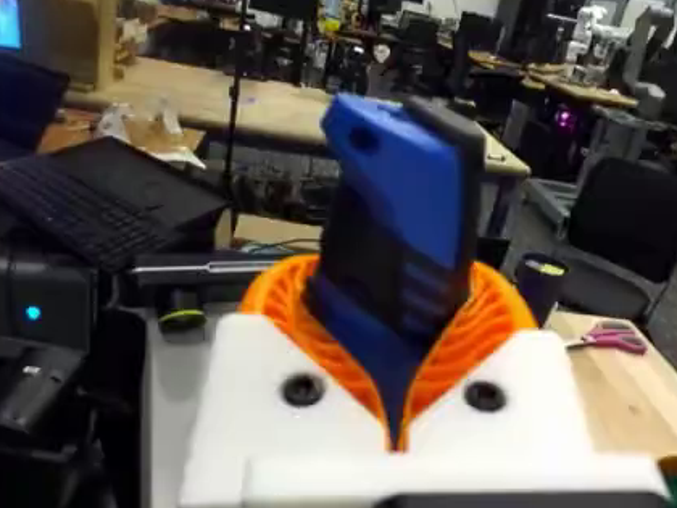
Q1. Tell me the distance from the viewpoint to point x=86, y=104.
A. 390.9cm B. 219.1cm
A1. B

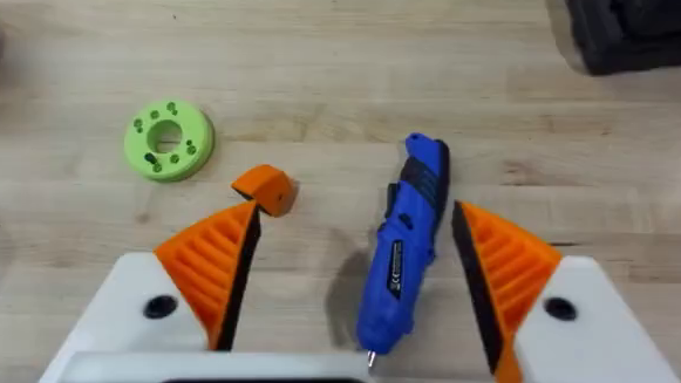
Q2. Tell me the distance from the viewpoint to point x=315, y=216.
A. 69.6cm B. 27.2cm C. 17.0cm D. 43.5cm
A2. D

